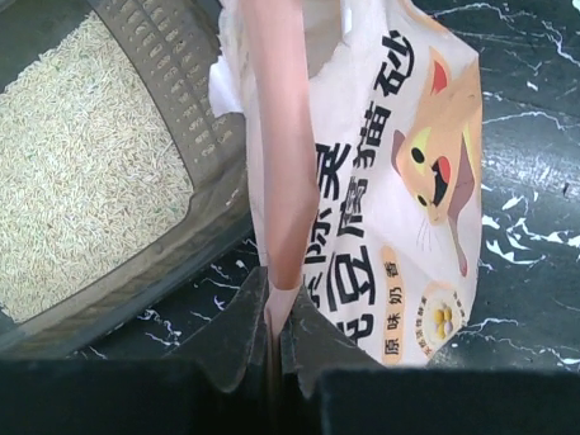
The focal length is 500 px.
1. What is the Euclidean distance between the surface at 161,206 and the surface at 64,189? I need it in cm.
It's about 9.3 cm.
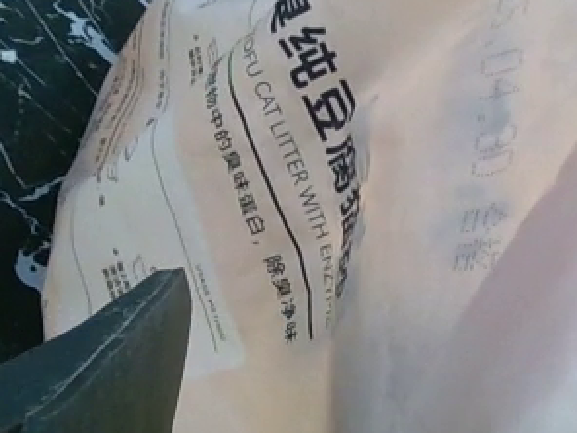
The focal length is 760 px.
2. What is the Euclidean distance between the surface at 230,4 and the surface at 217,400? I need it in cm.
It's about 10.2 cm.
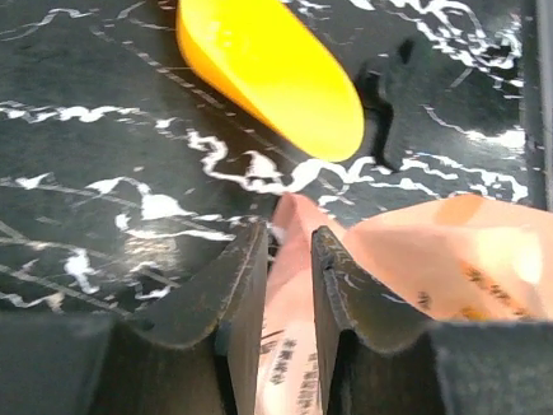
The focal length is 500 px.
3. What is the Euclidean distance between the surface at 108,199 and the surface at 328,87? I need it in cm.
It's about 12.7 cm.
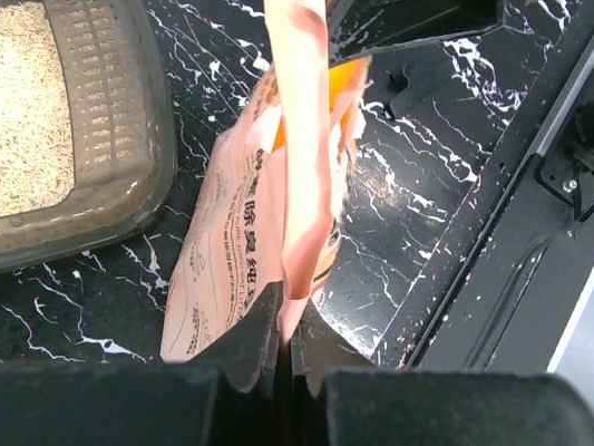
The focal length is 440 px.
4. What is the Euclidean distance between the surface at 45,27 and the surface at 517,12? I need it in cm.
It's about 52.6 cm.
